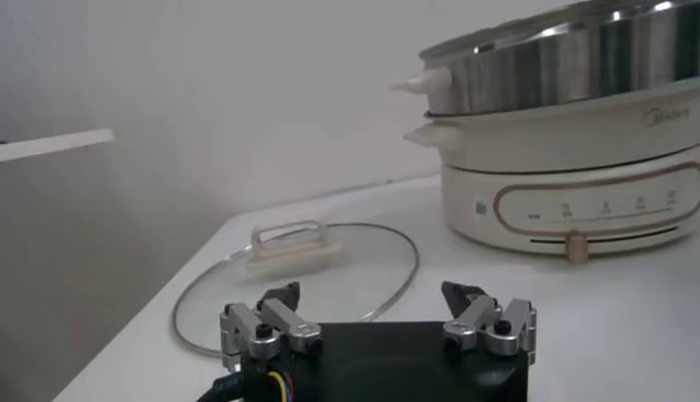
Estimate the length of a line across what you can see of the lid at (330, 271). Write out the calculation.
Physical size: about 29.2 cm
Edge pixels: (174, 307), (417, 252)
Size in pixels = sqrt((417 - 174)^2 + (307 - 252)^2) = 249 px
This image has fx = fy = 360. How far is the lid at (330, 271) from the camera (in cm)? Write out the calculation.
Depth = focal length * physical size / size in pixels = 360 * 29.2 / 249 = 42.2 cm
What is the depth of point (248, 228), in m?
0.661
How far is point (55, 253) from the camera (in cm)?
82.0
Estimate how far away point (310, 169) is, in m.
0.759
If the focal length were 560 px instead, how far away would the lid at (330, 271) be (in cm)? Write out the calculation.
Depth = focal length * physical size / size in pixels = 560 * 29.2 / 249 = 65.7 cm
